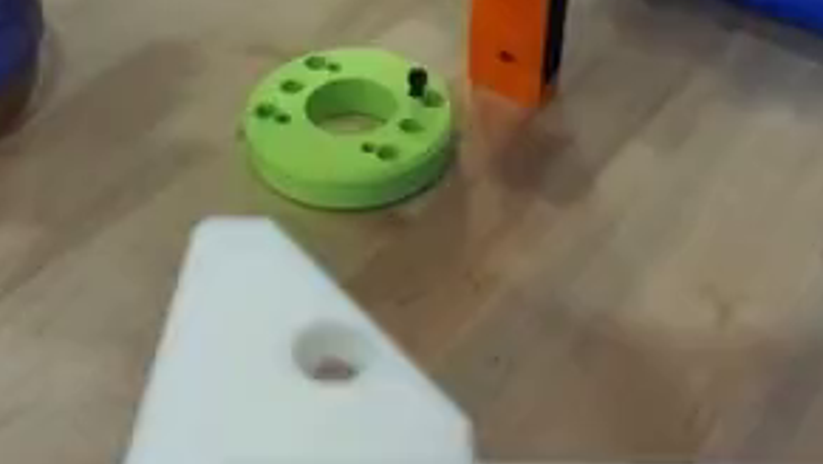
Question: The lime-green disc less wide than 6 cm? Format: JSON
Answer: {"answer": false}

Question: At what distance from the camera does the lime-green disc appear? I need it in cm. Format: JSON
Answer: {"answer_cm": 45.2}

